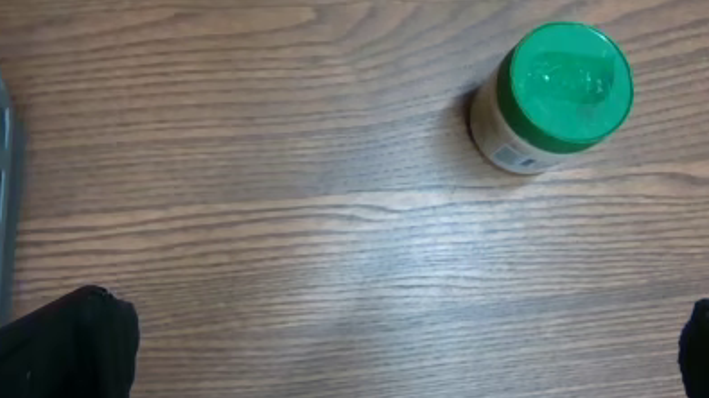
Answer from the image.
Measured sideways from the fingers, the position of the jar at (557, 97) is 74 millimeters right.
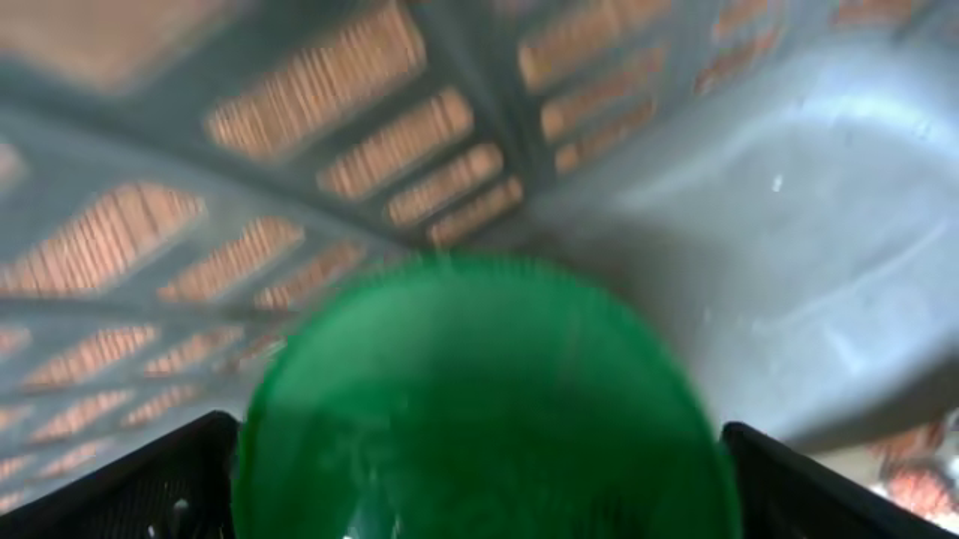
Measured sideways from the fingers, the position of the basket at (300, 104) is 21 millimeters left.
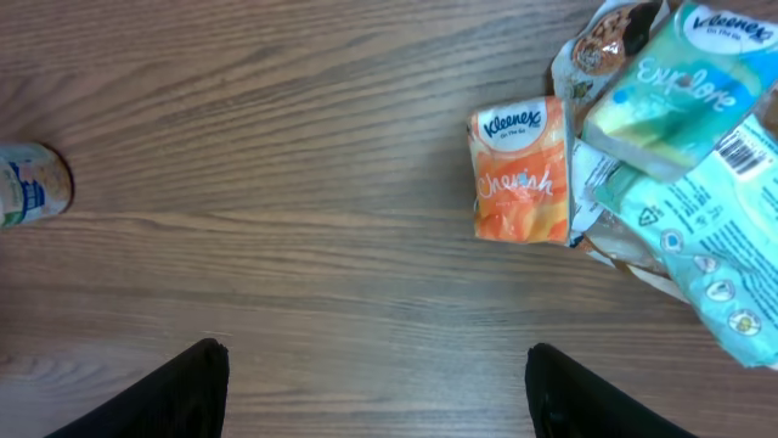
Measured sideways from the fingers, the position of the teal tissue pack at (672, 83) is 126 millimeters right.
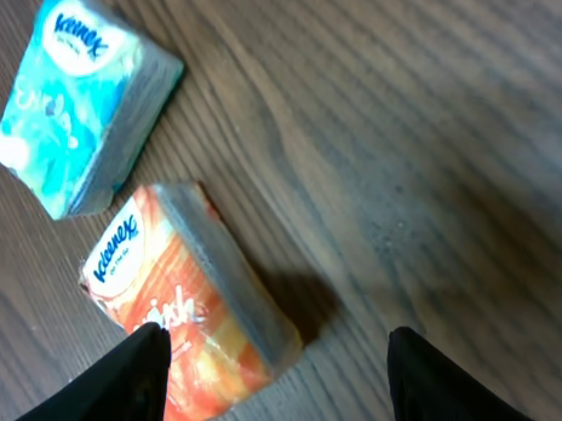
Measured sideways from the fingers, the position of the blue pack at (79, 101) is 73 millimeters left.
